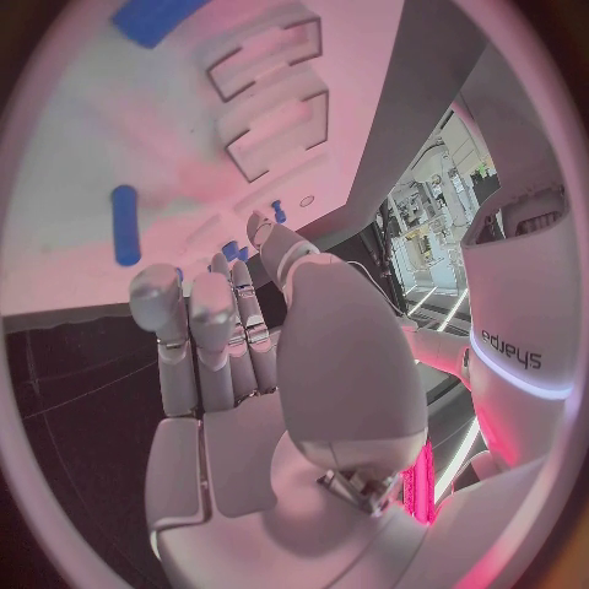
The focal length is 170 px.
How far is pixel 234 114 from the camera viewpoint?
66 mm

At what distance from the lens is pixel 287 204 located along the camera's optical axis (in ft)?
0.664

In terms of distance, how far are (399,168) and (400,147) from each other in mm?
80

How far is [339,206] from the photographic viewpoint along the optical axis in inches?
11.81

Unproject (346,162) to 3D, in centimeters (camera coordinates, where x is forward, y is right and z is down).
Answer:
(17.2, 7.1, -12.9)

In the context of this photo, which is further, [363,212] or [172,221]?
[363,212]

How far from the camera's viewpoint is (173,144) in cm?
7.1

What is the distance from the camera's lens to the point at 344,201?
0.286 metres

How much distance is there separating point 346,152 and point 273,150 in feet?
0.350

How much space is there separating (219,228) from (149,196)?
0.094 metres

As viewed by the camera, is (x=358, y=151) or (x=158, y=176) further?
(x=358, y=151)

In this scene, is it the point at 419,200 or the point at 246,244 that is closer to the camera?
the point at 246,244

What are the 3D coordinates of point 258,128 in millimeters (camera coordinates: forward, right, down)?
(77, -18, -77)

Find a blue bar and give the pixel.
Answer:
(124, 223)

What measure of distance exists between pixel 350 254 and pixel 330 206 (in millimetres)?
475

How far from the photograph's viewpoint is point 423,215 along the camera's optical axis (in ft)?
8.836

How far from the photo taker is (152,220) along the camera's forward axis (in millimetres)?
112

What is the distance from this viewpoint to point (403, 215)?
3.086 meters
